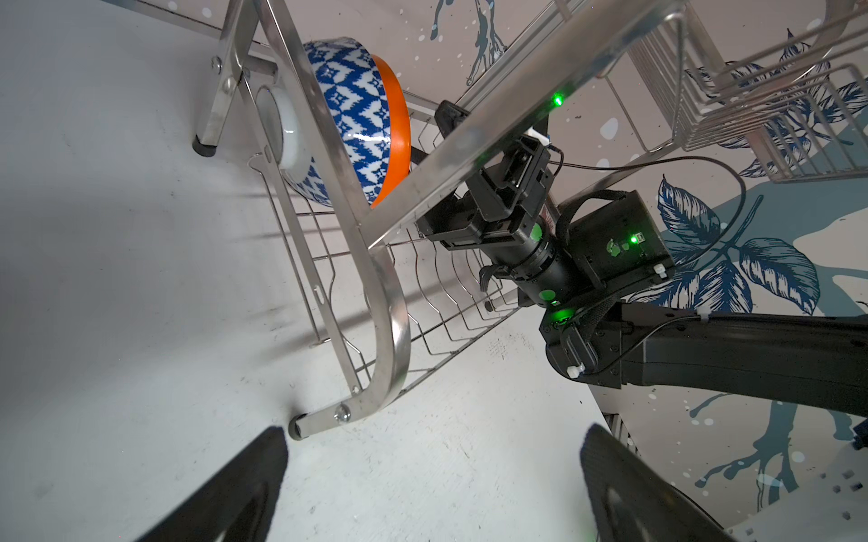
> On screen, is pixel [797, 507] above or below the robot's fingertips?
below
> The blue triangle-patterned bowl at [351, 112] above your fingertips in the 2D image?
yes
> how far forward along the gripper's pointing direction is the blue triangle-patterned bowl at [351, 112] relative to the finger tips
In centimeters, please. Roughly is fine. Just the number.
15
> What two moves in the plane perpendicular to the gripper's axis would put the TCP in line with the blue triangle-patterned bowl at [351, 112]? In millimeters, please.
left by 48; up by 82
